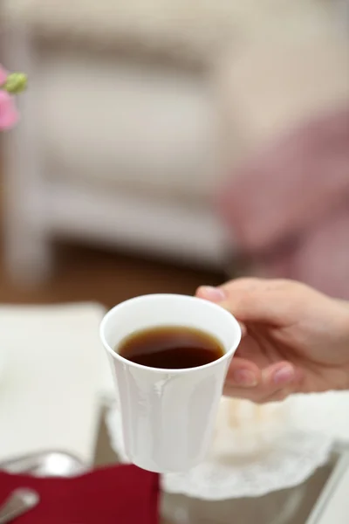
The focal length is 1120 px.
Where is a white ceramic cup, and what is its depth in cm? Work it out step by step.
Pixel: (168, 394)
Endpoints: (167, 471), (170, 294)
Apparent size = √((170 − 167)² + (471 − 294)²) = 177 px
Actual size ≈ 11.2 cm
Depth = focal length × actual size / apparent size = 1120 × 11.2 / 177 = 70.9 cm
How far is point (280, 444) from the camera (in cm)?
88.2
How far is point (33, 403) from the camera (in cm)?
96.5
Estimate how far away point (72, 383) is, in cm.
99.5
